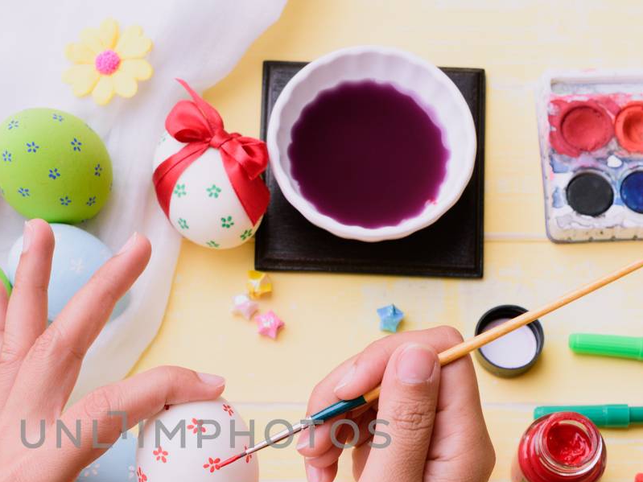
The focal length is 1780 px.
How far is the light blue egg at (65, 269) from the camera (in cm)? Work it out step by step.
Edges: (8, 255), (129, 301)
Physical size ≈ 5.2 cm
Size in the image = sqrt((129 - 8)^2 + (301 - 255)^2) = 129 px
Depth = focal length * physical size / size in the image = 1780 * 5.2 / 129 = 71.8 cm
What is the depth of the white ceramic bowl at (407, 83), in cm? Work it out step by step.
Edges: (266, 143), (476, 143)
Physical size ≈ 8.8 cm
Size in the image = 476 - 266 = 210 px
Depth = focal length * physical size / size in the image = 1780 * 8.8 / 210 = 74.6 cm
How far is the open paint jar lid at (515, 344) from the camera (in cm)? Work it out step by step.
Edges: (509, 304), (509, 378)
Physical size ≈ 3.0 cm
Size in the image = 378 - 304 = 74 px
Depth = focal length * physical size / size in the image = 1780 * 3.0 / 74 = 72.2 cm
